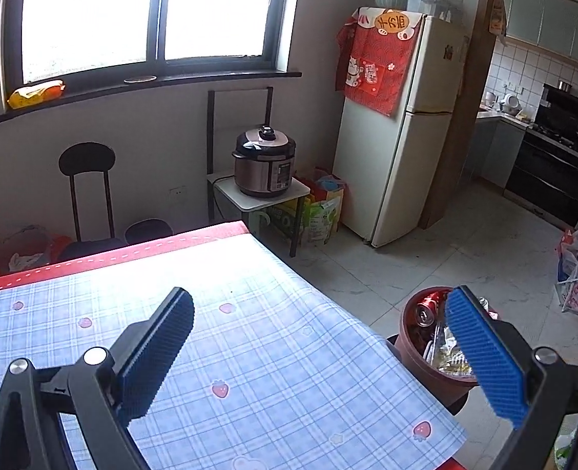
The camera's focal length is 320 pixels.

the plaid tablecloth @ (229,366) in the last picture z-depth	448 mm.
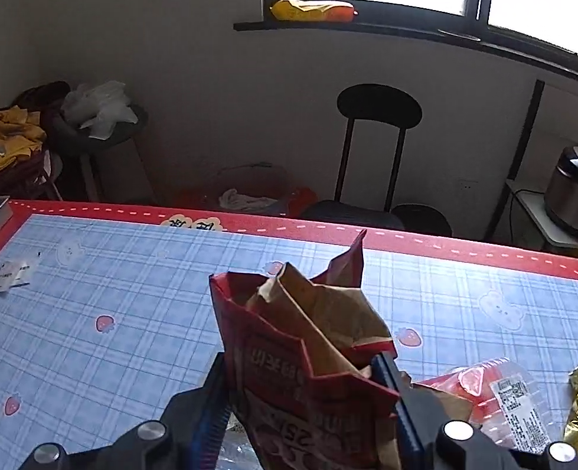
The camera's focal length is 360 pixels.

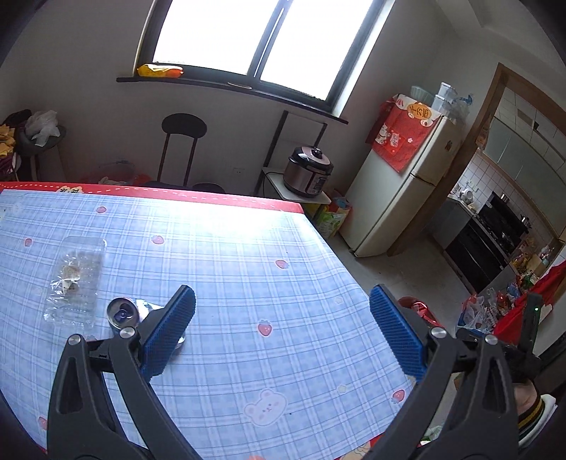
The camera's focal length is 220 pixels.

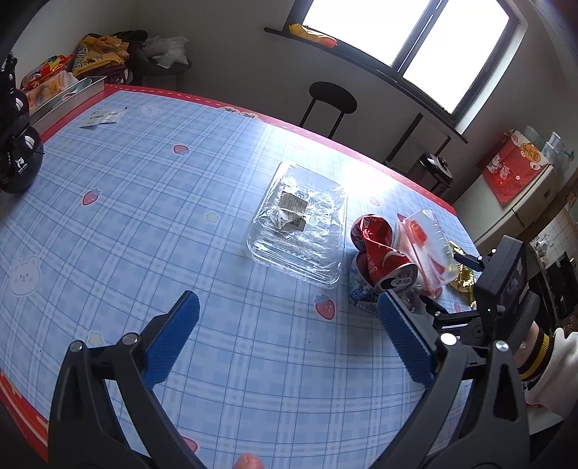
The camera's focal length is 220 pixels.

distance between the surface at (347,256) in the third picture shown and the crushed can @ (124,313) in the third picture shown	1732 mm.
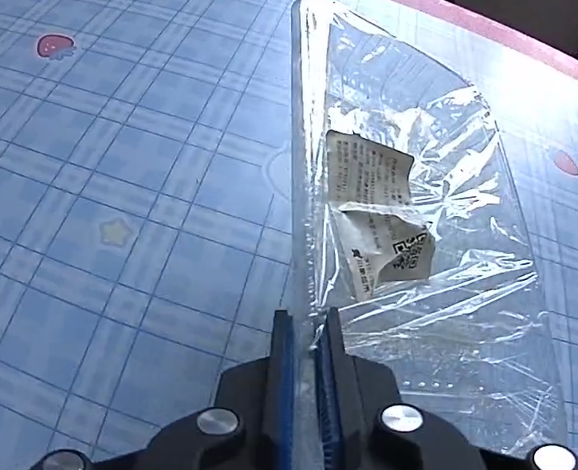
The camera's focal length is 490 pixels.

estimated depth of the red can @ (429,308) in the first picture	587 mm.
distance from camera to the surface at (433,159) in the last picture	180 mm.
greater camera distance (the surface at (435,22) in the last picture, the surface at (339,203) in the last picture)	The surface at (435,22) in the last picture.
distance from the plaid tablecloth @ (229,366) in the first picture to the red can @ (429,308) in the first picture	402 mm.
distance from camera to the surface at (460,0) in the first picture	1122 mm.
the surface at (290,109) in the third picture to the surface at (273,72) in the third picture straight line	294 mm.
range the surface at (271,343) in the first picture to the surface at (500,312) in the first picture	1600 mm.
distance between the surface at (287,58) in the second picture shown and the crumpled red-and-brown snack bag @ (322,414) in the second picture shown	1140 mm.
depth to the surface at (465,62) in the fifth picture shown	351 mm.
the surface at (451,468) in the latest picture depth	64 mm.
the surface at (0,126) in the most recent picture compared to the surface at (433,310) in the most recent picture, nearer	The surface at (433,310) in the most recent picture.
